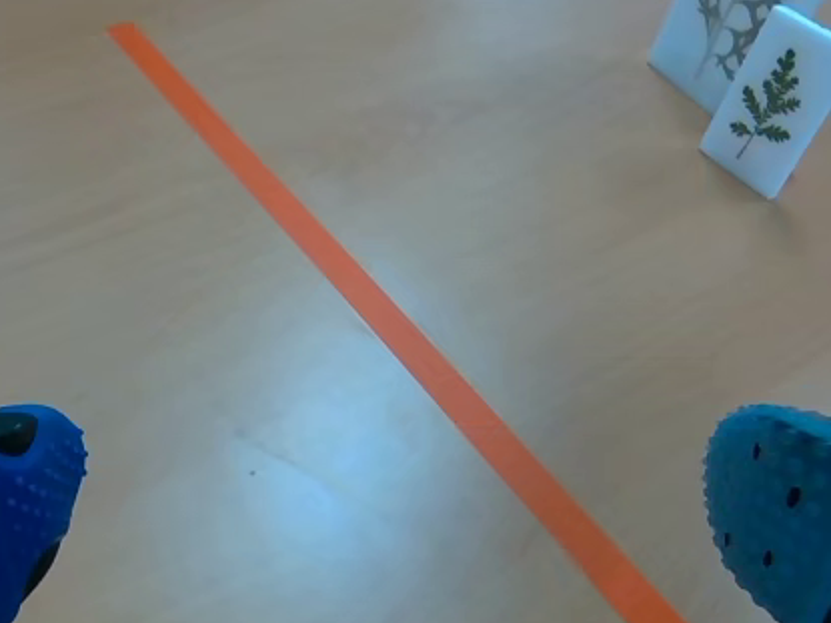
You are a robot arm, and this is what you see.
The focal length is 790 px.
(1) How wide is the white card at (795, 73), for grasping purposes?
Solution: Approx. 0.055 m
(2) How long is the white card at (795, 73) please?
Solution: Approx. 0.089 m
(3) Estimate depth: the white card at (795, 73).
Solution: Approx. 0.420 m
